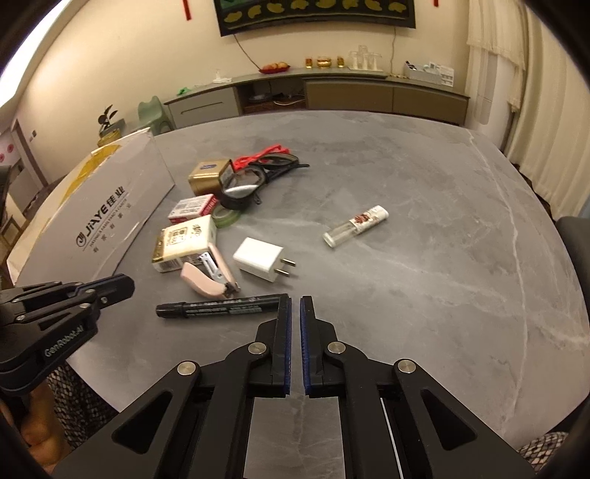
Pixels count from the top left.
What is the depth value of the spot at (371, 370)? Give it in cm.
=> 6.4 centimetres
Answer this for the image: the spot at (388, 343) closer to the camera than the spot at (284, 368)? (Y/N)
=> N
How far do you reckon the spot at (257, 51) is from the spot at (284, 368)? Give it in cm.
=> 194.3 centimetres
